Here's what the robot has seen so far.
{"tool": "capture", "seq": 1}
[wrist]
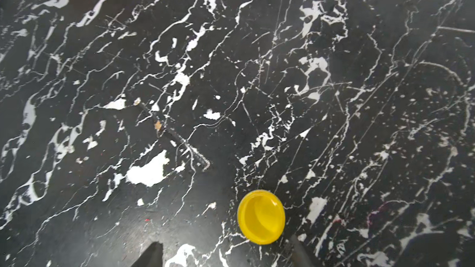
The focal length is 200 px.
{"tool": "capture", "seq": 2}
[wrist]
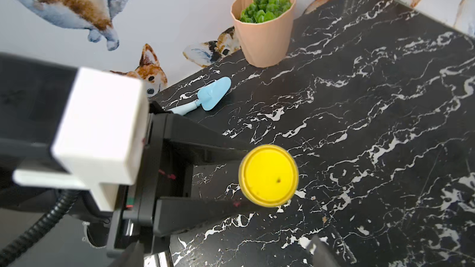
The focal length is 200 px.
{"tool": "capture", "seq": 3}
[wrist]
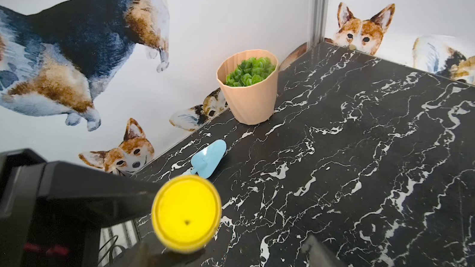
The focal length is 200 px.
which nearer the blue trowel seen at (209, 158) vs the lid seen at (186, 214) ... lid
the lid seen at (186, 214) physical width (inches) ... 1.2
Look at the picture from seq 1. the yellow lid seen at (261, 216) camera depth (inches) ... 5.1
